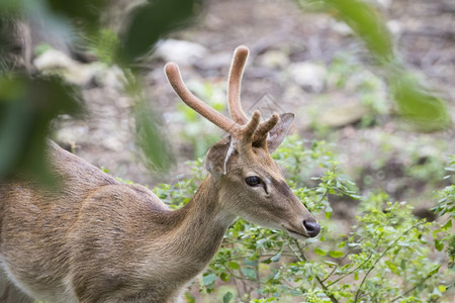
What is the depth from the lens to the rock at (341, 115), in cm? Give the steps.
Opposite edges: (319, 120), (368, 111)
True size parallel to the image plane ≈ 13.4 cm
Size in pixels = √((368 − 319)² + (120 − 111)²) = 50 px
Focal length ≈ 6520 px
Distance from the camera = focal length × true size / size in pixels = 6520 × 13.4 / 50 = 1747.4 cm
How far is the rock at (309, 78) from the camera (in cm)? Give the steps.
Opposite edges: (286, 71), (327, 72)
True size parallel to the image plane ≈ 11.5 cm
Size in pixels = √((327 − 286)² + (72 − 71)²) = 41 px
Distance from the camera = focal length × true size / size in pixels = 6520 × 11.5 / 41 = 1828.8 cm
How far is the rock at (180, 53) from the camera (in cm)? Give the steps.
Opposite edges: (155, 45), (204, 55)
True size parallel to the image plane ≈ 13.5 cm
Size in pixels = √((204 − 155)² + (55 − 45)²) = 50 px
Distance from the camera = focal length × true size / size in pixels = 6520 × 13.5 / 50 = 1760.4 cm
